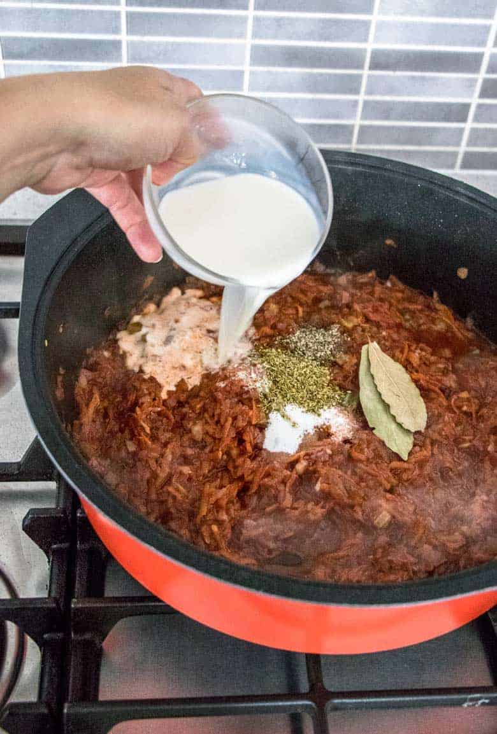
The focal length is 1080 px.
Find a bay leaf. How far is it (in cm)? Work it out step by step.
Pixel: (381, 412)
Edges: (362, 349), (404, 460)
Apparent size = √((404 - 362)² + (460 - 349)²) = 119 px
Real size ≈ 6.7 cm
Distance = focal length × real size / apparent size = 1080 × 6.7 / 119 = 60.8 cm
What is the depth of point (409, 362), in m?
0.65
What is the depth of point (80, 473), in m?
0.48
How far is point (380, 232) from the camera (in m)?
0.69
